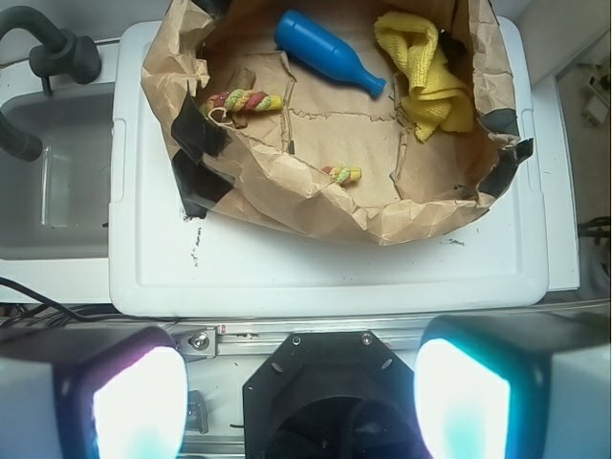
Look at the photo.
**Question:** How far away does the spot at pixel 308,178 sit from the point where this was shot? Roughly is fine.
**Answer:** roughly 17 cm

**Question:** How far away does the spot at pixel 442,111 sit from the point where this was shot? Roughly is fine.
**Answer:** roughly 25 cm

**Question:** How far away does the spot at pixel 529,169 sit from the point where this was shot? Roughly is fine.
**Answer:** roughly 28 cm

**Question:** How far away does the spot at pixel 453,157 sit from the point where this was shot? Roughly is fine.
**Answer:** roughly 27 cm

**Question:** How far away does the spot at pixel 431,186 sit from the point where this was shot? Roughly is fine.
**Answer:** roughly 27 cm

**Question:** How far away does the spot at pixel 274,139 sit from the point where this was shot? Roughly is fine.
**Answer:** roughly 28 cm

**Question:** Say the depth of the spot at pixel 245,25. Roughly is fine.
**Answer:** roughly 29 cm

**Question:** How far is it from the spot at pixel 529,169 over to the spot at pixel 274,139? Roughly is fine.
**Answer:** roughly 24 cm

